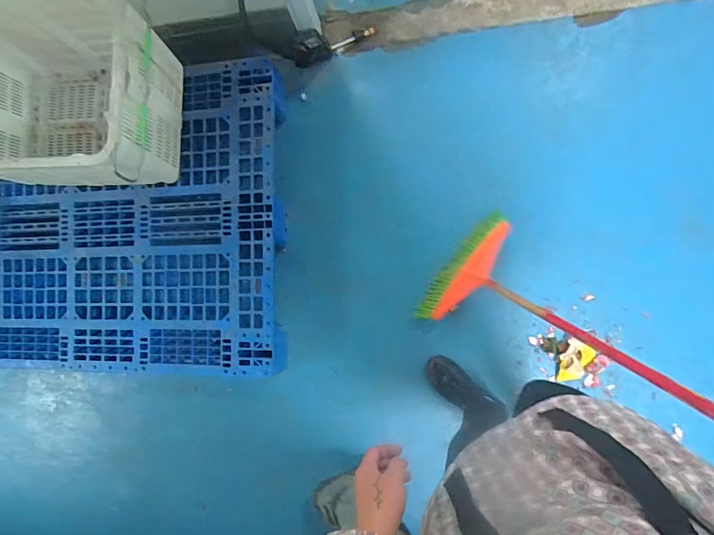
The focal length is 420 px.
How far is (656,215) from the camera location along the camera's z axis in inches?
50.64

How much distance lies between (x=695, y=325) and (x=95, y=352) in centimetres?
179.2

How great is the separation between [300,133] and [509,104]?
0.662 m

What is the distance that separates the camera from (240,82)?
4.382 ft

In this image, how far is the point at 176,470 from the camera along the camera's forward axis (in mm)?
1436

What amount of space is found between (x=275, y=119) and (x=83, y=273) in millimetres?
803

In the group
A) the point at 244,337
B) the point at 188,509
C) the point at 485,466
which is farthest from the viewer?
the point at 188,509

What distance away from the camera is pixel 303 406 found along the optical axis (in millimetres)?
1438

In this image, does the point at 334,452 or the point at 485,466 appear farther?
the point at 334,452

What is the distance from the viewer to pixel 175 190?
1.348m

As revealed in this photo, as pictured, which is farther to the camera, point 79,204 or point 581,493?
point 79,204

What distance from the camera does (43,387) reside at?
1.482m

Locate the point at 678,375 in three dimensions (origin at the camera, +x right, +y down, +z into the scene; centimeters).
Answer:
(88.6, 30.4, 121.7)

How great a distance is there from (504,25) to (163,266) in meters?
1.304

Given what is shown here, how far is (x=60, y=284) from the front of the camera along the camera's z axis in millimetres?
1335

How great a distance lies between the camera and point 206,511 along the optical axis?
1418mm

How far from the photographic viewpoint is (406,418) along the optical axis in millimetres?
1364

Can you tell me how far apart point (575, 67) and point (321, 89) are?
2.580 feet

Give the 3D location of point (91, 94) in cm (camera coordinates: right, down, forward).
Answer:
(-89.3, -57.5, 140.3)

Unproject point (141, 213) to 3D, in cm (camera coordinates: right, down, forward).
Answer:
(-69.9, -17.1, 133.6)

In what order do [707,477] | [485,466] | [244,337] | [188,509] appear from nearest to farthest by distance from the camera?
[707,477]
[485,466]
[244,337]
[188,509]

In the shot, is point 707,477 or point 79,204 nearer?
point 707,477

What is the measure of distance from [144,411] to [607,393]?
148.8 cm
